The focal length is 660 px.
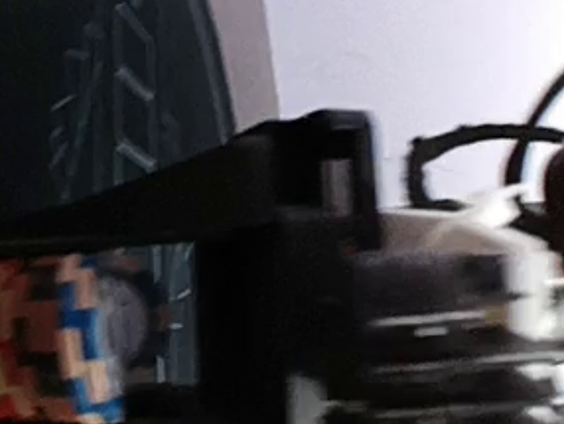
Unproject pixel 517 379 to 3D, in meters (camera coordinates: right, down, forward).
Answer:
(0.027, 0.019, 0.071)

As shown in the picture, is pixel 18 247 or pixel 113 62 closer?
pixel 18 247

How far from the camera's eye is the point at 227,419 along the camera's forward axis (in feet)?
0.510

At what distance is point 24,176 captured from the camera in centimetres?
19.4

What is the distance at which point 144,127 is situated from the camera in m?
0.312

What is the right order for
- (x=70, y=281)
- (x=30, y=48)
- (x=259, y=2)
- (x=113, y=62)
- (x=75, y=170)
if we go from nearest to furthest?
(x=70, y=281) < (x=30, y=48) < (x=75, y=170) < (x=113, y=62) < (x=259, y=2)

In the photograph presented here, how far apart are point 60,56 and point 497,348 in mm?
200

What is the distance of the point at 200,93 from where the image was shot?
0.422 m

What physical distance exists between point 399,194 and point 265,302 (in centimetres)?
71.6

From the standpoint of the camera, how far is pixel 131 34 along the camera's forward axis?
0.306m

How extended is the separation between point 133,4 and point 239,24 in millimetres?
319

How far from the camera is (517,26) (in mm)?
837

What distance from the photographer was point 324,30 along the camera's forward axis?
88.0 centimetres

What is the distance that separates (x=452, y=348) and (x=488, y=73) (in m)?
0.831

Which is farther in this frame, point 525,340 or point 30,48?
point 30,48

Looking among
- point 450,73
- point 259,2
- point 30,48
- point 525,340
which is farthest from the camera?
point 450,73

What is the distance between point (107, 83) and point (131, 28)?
0.052 meters

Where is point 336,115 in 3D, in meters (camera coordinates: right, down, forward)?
(0.013, -0.022, 0.154)

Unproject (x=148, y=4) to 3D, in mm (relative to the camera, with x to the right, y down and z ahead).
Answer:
(-70, -111, 338)

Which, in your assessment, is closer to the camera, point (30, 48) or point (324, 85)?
point (30, 48)

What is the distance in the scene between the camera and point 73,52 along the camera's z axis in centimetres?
23.9

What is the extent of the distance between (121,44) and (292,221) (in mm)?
181

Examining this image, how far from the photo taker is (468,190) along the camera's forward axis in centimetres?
83.3
